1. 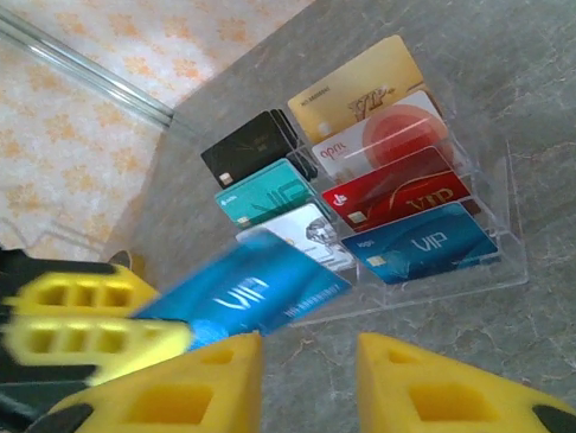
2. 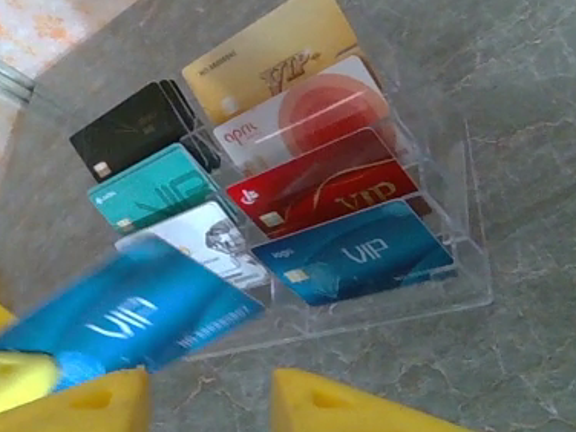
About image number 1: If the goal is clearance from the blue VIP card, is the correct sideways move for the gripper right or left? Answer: left
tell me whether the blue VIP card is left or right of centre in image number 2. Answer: right
